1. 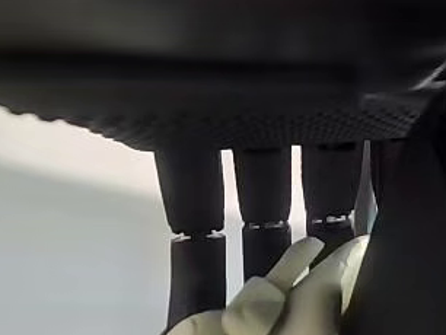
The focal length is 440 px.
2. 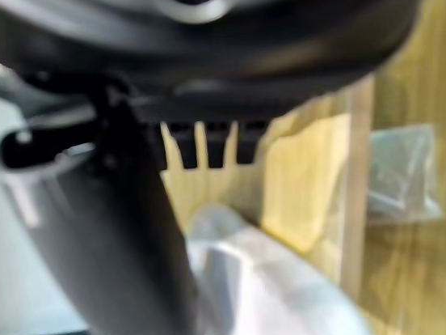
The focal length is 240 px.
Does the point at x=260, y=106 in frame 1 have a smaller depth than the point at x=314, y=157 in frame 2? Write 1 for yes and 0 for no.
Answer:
1
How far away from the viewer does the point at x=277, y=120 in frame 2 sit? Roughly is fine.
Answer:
6 inches
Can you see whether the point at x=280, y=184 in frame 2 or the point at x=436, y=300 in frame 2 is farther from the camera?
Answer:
the point at x=436, y=300 in frame 2
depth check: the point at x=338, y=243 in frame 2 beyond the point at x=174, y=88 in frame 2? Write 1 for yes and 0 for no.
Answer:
1
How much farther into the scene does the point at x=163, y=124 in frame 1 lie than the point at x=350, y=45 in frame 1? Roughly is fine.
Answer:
1 inch
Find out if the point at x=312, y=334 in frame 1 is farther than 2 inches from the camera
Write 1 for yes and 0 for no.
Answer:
1
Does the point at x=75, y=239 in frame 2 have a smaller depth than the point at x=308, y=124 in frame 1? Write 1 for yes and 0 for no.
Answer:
1
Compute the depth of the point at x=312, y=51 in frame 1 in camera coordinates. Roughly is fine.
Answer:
2 inches
